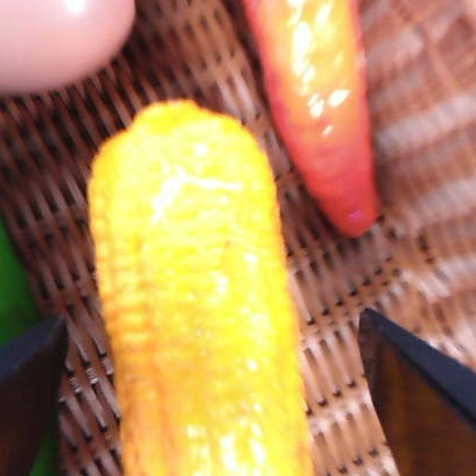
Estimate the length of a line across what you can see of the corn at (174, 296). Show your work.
Real span ≈ 4.7 cm
Endpoints: (102, 307), (289, 281)
Apparent span = √((289 − 102)² + (307 − 281)²) = 189 px
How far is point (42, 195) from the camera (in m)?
0.17
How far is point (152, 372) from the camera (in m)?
0.12
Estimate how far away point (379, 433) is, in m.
0.16
